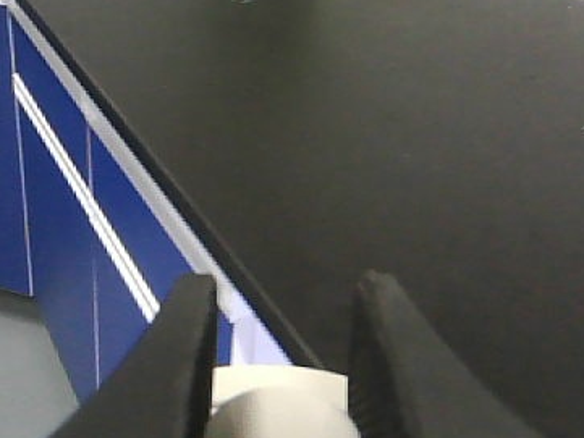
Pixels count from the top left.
Q1. Is point (41, 390) farther from the camera than point (460, 80)? Answer yes or no.
A1. Yes

Q2. Work out how far point (507, 261) is from the camera's viewpoint. Measure in centimeters.
A2. 57.5

Q3. How far from the camera would you say point (68, 196) is (centimeters)?
A3. 106.6

Q4. How far does point (343, 54) lie from the point of view of this shot (centimeters)?
A4. 87.1

Q5. How far off is point (160, 346) from whoever took this picture (centimeters)?
A5. 9.8

Q6. How much distance separates the camera from point (406, 390) (centimeters)?
A6. 8.8

